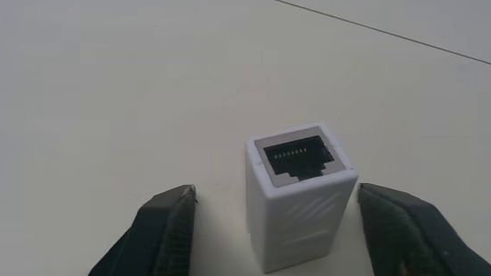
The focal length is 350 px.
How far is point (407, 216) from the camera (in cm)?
7.6
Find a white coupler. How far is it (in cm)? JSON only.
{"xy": [299, 193], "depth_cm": 7.7}
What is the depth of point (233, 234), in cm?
10.0
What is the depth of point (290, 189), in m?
0.077
